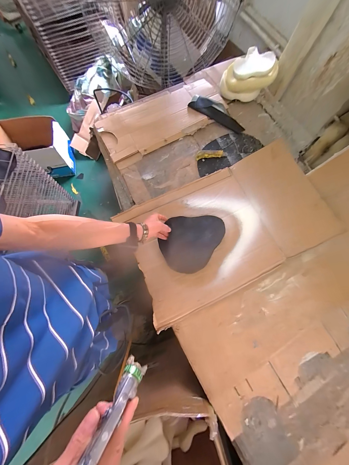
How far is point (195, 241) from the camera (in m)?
0.655
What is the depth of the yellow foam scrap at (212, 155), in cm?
77.0
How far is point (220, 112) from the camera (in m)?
0.794
